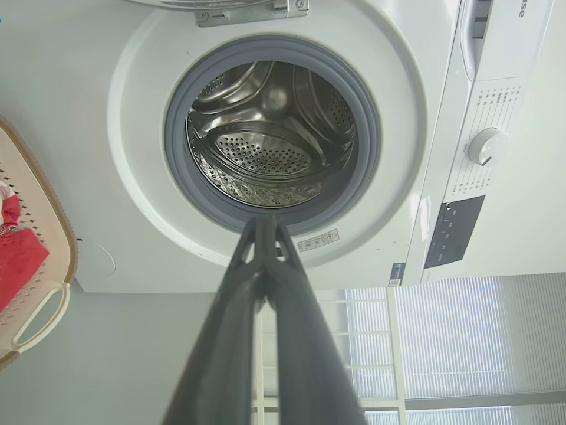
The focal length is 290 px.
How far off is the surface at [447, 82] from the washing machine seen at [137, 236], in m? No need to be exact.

0.57

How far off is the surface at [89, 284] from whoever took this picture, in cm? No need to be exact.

64

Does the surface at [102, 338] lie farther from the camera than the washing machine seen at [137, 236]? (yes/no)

Yes

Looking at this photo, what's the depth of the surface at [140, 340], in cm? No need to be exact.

91

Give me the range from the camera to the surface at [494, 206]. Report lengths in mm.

525

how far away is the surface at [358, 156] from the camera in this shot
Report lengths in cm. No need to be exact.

47

